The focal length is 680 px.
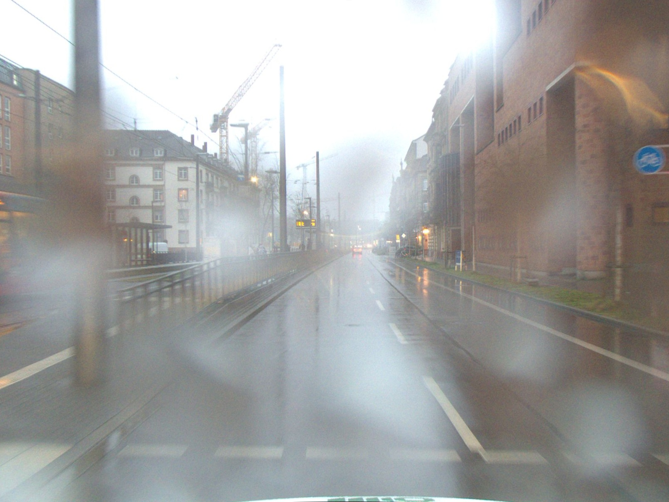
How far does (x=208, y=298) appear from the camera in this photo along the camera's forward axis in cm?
1299

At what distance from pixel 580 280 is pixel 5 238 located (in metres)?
21.5

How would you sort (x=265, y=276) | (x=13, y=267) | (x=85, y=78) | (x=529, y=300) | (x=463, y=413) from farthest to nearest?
(x=529, y=300) > (x=265, y=276) > (x=13, y=267) > (x=85, y=78) > (x=463, y=413)

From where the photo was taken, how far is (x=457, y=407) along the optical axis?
6.79 meters

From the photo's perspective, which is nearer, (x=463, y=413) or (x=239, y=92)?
(x=463, y=413)

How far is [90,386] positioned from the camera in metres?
7.35

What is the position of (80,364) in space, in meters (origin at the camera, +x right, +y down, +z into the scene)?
(-2.77, 1.18, 7.44)

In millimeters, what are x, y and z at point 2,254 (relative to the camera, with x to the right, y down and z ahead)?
(-8421, 70, 17277)

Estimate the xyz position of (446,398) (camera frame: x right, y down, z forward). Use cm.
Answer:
(120, 150, 717)

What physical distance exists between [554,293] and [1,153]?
60.0 m

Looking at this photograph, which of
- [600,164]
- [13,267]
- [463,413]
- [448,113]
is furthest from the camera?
[448,113]

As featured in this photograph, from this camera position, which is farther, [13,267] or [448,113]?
[448,113]

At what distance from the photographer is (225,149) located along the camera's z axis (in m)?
19.5

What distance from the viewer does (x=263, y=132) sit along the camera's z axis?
19.7 meters

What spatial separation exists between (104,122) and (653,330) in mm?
10783

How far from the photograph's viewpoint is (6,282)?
1724 centimetres

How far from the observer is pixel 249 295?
58.9 ft

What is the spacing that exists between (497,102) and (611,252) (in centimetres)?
1586

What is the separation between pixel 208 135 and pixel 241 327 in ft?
26.4

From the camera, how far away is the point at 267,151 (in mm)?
19695

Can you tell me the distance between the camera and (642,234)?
98.9 ft

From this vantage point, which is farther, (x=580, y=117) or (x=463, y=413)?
(x=580, y=117)

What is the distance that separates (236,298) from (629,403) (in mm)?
10458
